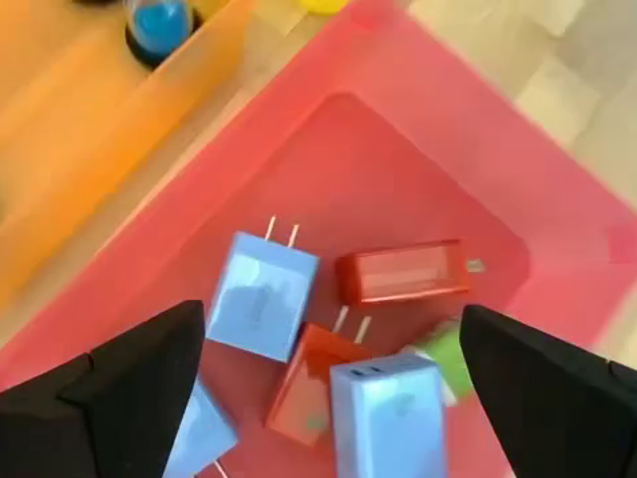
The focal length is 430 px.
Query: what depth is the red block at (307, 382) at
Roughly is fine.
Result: I'd estimate 8 inches.
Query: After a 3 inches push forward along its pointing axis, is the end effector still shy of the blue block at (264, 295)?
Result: yes
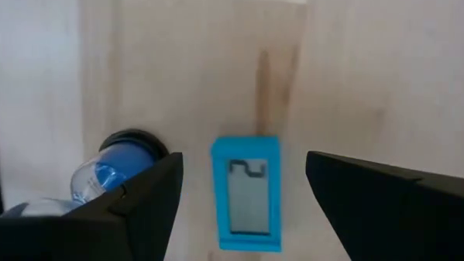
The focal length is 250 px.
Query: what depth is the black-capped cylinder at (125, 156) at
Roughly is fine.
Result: I'd estimate 5 inches.
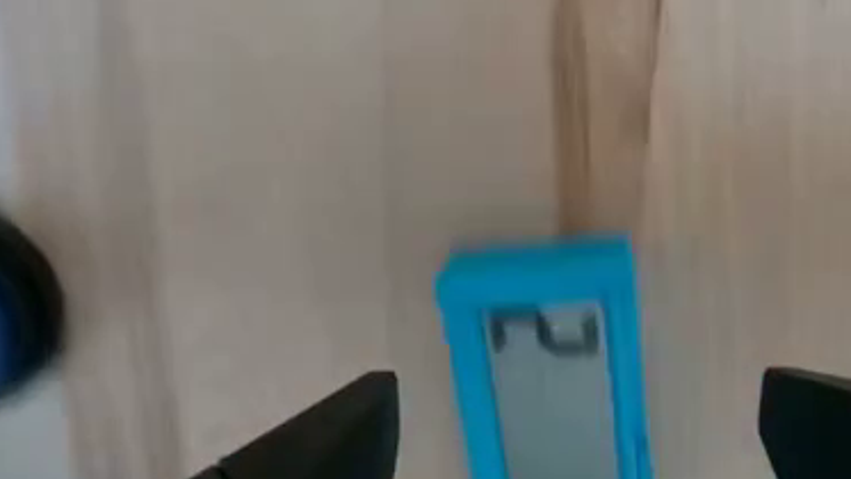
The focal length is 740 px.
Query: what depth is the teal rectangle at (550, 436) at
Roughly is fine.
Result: I'd estimate 5 inches.
